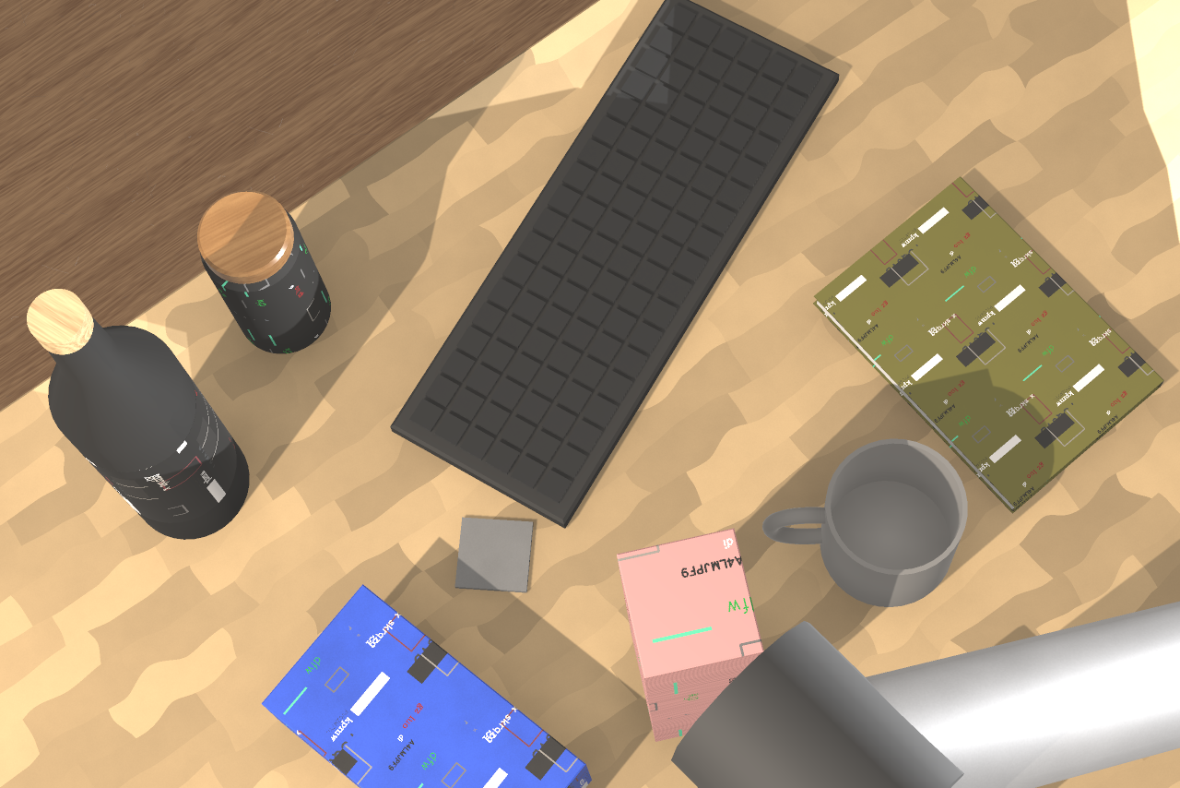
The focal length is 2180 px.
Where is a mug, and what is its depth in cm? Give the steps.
Pixel: (884, 522)
Opposite edges: (832, 578), (927, 446)
Size in the image = √((927 − 832)² + (578 − 446)²) = 163 px
Physical size ≈ 10.3 cm
Depth = focal length × physical size / size in the image = 2180 × 10.3 / 163 = 137.8 cm
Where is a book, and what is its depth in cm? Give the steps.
Pixel: (987, 343)
Opposite edges: (887, 236), (1089, 448)
Size in the image = √((1089 − 887)² + (448 − 236)²) = 293 px
Physical size ≈ 18.8 cm
Depth = focal length × physical size / size in the image = 2180 × 18.8 / 293 = 139.9 cm
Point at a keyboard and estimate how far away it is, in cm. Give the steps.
Pixel: (615, 258)
Opposite edges: (477, 478), (750, 31)
Size in the image = √((750 − 477)² + (478 − 31)²) = 524 px
Physical size ≈ 35.7 cm
Depth = focal length × physical size / size in the image = 2180 × 35.7 / 524 = 148.5 cm
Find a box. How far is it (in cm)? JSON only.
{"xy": [411, 711], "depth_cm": 128.4}
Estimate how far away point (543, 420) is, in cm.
138.8
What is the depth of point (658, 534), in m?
1.374
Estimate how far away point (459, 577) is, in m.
1.369
